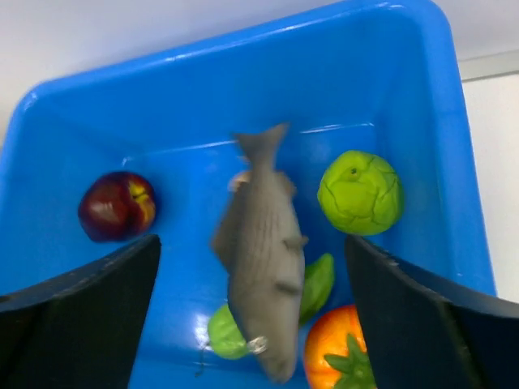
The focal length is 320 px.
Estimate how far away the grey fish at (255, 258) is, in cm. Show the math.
True size ≈ 6.3 cm
Edges: (222, 264), (302, 250)
Size in pixels = √((302 - 222)² + (264 - 250)²) = 81 px
Depth = focal length × true size / size in pixels = 320 × 6.3 / 81 = 24.9 cm
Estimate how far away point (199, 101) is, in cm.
30.4
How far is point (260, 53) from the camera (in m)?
0.25
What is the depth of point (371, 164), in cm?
23.6
